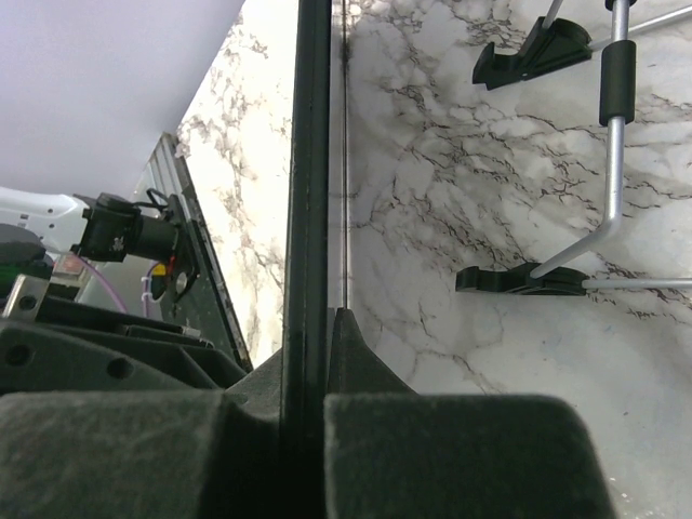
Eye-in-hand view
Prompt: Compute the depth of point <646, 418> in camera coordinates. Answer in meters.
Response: It's about 0.207m away.

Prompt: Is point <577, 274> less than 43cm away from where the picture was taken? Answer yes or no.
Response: yes

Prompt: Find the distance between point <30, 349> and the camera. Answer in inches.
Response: Somewhere near 5.9in.

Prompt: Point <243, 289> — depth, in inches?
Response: Roughly 19.5in.

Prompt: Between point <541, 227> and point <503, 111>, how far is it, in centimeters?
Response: Around 9.4cm.

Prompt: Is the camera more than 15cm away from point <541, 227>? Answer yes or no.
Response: yes

